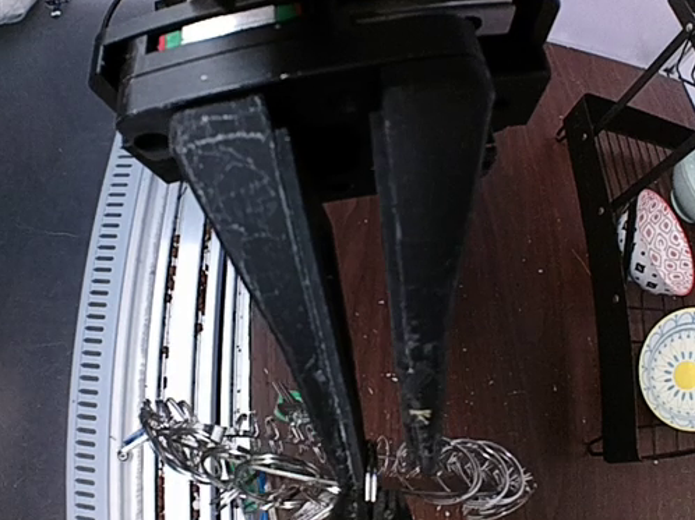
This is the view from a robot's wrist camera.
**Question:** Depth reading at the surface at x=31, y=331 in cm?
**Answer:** 36.0 centimetres

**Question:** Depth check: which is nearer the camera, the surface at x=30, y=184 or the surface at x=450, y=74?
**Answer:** the surface at x=450, y=74

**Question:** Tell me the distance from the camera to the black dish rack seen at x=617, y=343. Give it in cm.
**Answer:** 38.6 centimetres

